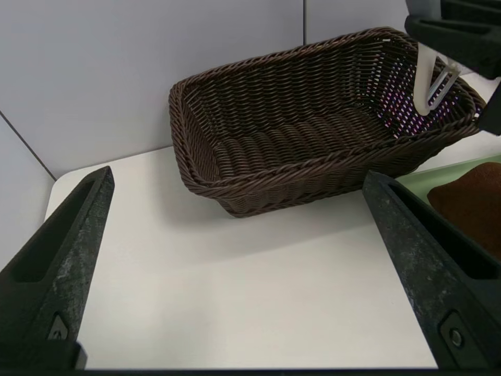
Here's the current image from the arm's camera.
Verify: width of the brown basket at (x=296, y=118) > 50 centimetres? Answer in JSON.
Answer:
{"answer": false}
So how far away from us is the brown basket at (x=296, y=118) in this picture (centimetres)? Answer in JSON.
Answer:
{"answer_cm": 47}
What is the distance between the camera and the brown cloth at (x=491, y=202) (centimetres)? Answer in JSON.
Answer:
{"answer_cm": 29}
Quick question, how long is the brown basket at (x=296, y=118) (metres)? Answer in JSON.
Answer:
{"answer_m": 0.30}
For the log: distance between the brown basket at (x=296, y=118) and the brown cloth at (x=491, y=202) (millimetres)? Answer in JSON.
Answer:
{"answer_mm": 246}
